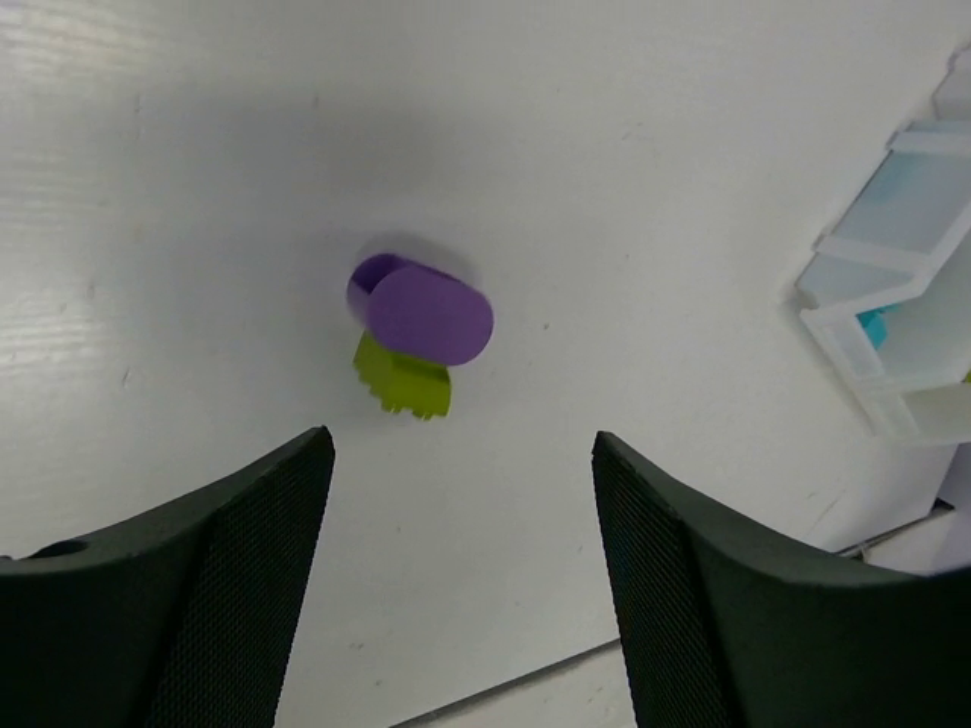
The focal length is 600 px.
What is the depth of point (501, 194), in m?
0.291
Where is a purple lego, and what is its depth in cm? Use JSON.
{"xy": [425, 311], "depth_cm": 26.1}
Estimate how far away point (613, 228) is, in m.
0.330
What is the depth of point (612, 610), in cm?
47.1
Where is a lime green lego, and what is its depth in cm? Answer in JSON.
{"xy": [402, 382], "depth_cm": 25.7}
